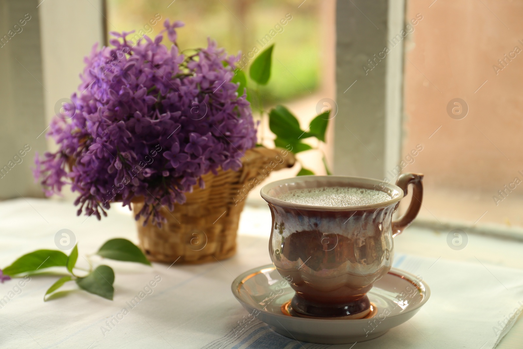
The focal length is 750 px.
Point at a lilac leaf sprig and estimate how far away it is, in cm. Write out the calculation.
Position in the image: (86, 281)
Endpoints: (2, 272), (150, 262)
Span in pixels = √((150 − 2)² + (272 − 262)²) = 148 px
Actual span ≈ 12.8 cm
Depth = focal length × actual span ÷ span in pixels = 750 × 12.8 ÷ 148 = 64.9 cm
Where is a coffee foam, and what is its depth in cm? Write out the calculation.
Position in the image: (334, 196)
Endpoints: (277, 197), (390, 197)
Span in pixels = 390 − 277 = 113 px
Actual span ≈ 8.5 cm
Depth = focal length × actual span ÷ span in pixels = 750 × 8.5 ÷ 113 = 56.4 cm
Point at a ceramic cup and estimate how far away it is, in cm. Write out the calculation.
Position in the image: (336, 242)
Endpoints: (291, 302), (412, 173)
Span in pixels = √((412 − 291)² + (302 − 173)²) = 177 px
Actual span ≈ 12.6 cm
Depth = focal length × actual span ÷ span in pixels = 750 × 12.6 ÷ 177 = 53.4 cm
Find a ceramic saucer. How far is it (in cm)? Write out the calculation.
Position in the image: (330, 332)
Endpoints: (234, 295), (419, 308)
Span in pixels = √((419 − 234)² + (308 − 295)²) = 185 px
Actual span ≈ 13.8 cm
Depth = focal length × actual span ÷ span in pixels = 750 × 13.8 ÷ 185 = 55.9 cm
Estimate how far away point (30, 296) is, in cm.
62.4
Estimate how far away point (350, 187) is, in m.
0.577
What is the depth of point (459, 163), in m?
0.849
